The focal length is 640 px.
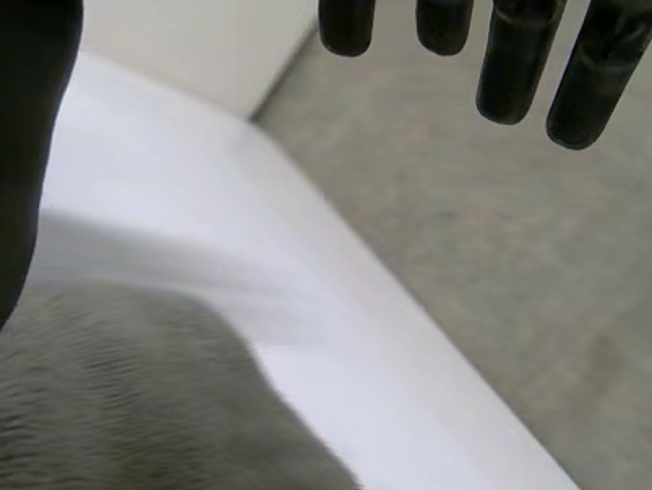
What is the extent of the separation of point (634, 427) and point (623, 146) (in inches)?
10.85

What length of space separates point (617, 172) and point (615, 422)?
24.7cm

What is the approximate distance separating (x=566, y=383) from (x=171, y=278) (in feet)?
1.382

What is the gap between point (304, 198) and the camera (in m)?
0.810

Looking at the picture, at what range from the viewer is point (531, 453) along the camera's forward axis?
60.3 centimetres

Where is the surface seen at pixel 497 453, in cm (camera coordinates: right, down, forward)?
(15.0, 18.2, 55.0)

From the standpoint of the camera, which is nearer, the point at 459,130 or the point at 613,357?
the point at 613,357

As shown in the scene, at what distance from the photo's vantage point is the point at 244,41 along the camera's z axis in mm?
883

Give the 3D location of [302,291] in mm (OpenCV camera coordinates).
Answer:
(-21, 41, 566)

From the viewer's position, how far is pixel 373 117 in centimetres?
84.9

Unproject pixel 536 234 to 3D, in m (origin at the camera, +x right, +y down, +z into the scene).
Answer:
(0.224, -0.011, 0.687)

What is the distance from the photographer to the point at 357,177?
2.788 feet

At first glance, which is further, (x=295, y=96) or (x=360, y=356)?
(x=295, y=96)

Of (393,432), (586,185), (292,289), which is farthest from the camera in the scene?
(586,185)

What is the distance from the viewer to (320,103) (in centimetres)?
91.3

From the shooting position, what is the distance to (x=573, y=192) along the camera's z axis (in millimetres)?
671

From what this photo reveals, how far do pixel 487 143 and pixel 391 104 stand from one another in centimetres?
15.2

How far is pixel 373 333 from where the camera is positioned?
1.940 ft

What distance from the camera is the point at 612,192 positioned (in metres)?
0.647

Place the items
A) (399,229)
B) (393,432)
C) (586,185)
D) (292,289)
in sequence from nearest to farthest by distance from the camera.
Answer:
1. (393,432)
2. (292,289)
3. (586,185)
4. (399,229)

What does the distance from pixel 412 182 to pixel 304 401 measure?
17.24 inches

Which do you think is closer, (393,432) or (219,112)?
(393,432)

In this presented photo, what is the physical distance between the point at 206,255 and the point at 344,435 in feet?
0.593
